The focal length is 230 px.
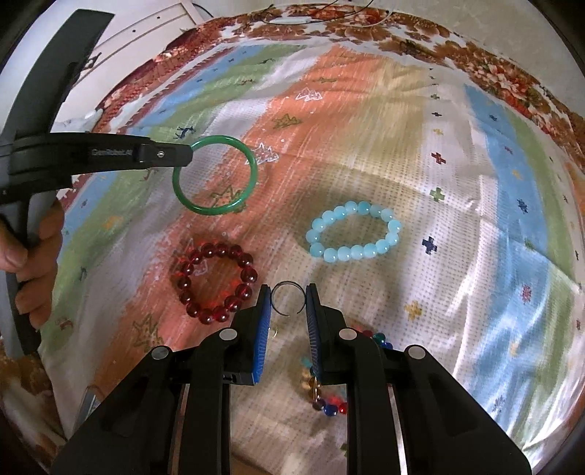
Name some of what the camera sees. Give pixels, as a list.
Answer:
- multicoloured bead bracelet (327, 400)
- bangle (215, 174)
- dark red round-bead bracelet (216, 283)
- pale blue round-bead bracelet (353, 231)
- thin open-ended silver wire ring (288, 298)

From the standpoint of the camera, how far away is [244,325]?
0.281ft

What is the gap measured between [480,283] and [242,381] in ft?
0.675

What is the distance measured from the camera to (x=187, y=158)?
16.3cm

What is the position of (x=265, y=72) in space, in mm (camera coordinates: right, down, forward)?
(-50, -319, 340)

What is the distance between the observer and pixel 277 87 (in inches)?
11.99

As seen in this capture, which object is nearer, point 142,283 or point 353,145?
point 142,283

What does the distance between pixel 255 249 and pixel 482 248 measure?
0.708ft

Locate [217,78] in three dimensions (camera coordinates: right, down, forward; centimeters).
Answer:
(-15.5, -33.6, 36.1)

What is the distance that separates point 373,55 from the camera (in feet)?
1.147

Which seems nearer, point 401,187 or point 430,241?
point 430,241

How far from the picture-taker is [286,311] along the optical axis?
163 mm

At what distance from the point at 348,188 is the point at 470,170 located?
160mm

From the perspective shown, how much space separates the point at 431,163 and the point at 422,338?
7.08 inches

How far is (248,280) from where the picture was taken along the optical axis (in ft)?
0.559

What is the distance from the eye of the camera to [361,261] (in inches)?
6.83

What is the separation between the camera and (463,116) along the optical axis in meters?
0.239

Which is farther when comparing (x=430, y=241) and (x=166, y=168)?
(x=166, y=168)
